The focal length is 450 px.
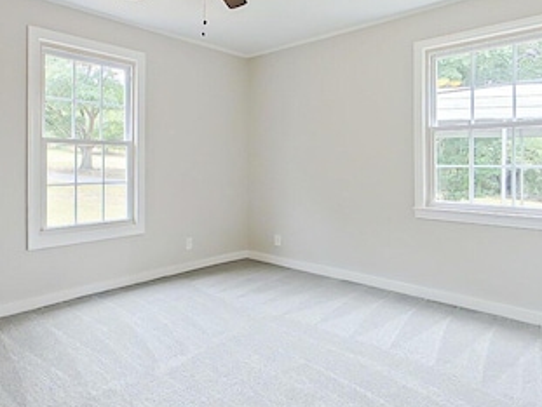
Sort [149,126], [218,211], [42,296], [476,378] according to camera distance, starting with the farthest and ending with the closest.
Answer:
[218,211] > [149,126] > [42,296] > [476,378]

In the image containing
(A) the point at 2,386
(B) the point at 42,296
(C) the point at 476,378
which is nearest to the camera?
(A) the point at 2,386

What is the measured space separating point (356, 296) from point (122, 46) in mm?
3083

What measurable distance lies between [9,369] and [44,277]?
1.15 m

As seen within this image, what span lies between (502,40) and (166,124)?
2947 mm

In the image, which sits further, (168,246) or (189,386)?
(168,246)

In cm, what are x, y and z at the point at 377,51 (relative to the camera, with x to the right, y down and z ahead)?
(94, -144, 433)

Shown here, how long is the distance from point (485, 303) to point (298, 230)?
1822 millimetres

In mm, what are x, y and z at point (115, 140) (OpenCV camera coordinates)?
(-1473, -602, 4016)

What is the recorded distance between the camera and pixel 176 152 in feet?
15.0

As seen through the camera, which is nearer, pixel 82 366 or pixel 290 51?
pixel 82 366

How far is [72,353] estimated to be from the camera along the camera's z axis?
2.73 m

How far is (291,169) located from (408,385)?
279 cm

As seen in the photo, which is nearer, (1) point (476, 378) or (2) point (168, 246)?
(1) point (476, 378)

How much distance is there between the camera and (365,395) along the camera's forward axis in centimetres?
254

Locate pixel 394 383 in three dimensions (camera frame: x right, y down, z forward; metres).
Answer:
(0.62, 0.95, 2.69)

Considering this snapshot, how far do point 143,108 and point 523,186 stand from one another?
321cm

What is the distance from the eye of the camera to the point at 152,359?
2766 millimetres

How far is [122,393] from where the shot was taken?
2.35 meters

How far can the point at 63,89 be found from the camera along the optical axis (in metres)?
3.57

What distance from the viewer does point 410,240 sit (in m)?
4.31

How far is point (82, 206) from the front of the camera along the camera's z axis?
380 cm

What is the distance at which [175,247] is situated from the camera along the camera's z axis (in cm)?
467
